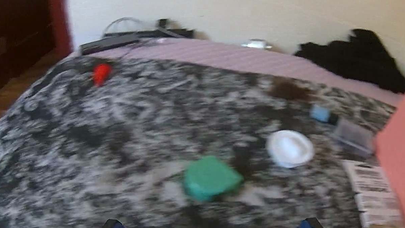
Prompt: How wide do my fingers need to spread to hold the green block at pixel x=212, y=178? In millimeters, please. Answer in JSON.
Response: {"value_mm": 66}

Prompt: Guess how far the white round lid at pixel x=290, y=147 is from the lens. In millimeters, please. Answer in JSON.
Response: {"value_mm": 311}

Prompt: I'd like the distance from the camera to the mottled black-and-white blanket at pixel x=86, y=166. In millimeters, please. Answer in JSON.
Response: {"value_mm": 301}

